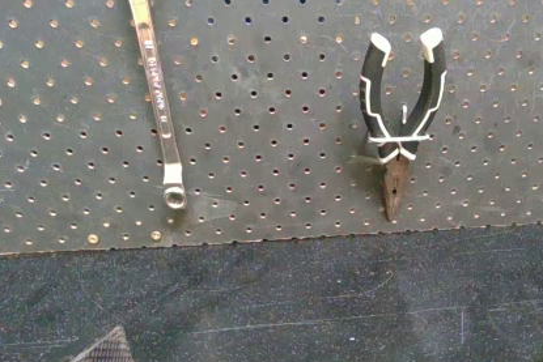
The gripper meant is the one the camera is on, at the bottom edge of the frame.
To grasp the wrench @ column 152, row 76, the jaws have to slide left.
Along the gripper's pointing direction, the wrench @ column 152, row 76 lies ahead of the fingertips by 23.2 cm.
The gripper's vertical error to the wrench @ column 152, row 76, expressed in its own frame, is 1.6 cm up.
